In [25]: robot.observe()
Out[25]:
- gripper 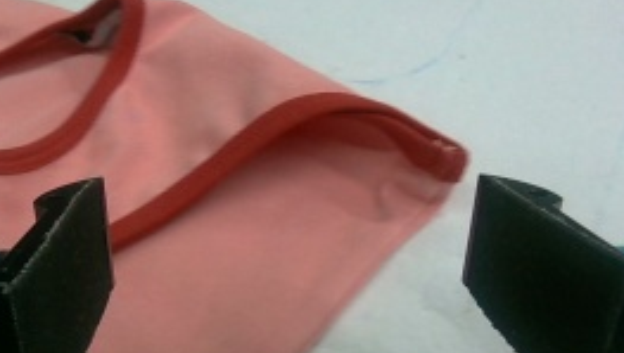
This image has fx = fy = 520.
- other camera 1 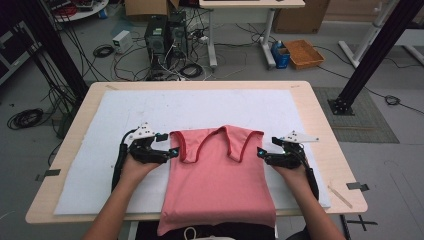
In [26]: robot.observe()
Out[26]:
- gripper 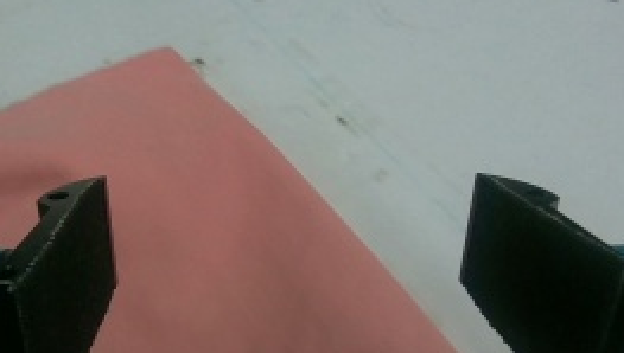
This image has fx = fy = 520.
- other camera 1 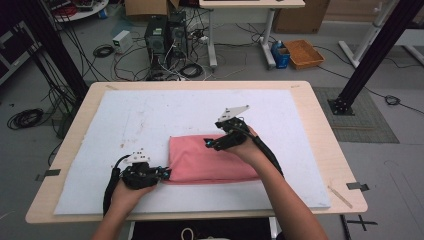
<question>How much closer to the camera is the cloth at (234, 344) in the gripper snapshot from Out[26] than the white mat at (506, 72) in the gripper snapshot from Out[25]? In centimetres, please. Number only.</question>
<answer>6.4</answer>
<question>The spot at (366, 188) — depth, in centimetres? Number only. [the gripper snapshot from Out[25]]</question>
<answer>17.5</answer>
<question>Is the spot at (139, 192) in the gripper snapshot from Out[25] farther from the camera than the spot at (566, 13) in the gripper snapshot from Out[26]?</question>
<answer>Nope</answer>
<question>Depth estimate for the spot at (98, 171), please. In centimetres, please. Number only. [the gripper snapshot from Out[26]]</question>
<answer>19.9</answer>
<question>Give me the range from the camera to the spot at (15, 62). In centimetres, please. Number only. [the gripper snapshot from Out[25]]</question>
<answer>23.4</answer>
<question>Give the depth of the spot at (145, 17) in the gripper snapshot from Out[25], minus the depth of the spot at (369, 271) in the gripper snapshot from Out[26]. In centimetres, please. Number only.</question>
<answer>3.1</answer>
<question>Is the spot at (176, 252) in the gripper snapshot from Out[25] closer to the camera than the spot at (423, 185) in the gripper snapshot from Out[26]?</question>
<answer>Yep</answer>
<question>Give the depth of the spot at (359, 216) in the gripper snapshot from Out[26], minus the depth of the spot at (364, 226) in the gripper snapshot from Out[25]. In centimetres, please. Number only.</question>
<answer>3.3</answer>
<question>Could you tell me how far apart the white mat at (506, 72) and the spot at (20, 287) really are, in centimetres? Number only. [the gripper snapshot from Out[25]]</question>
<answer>20.7</answer>
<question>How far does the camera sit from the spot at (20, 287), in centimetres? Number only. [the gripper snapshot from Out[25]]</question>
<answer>6.3</answer>
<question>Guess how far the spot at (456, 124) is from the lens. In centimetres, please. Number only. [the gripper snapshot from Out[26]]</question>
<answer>23.3</answer>
